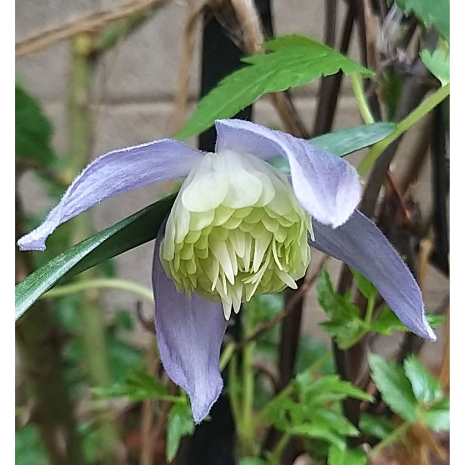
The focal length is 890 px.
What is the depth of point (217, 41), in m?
0.159
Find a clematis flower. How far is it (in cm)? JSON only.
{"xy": [238, 236], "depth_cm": 10.9}
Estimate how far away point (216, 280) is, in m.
0.110
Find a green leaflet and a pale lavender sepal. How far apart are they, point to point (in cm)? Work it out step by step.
Green leaflet: pixel (269, 78), depth ≈ 12.3 cm
Pale lavender sepal: pixel (188, 340), depth ≈ 12.1 cm
Difference in the image plane ≈ 3.7 cm
Depth difference = 12.3 − 12.1 = 0.2 cm
Straight-line distance = √(difference in the image plane² + depth difference²) = √(3.7² + 0.2²) = 3.7 cm
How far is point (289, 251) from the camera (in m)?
0.112
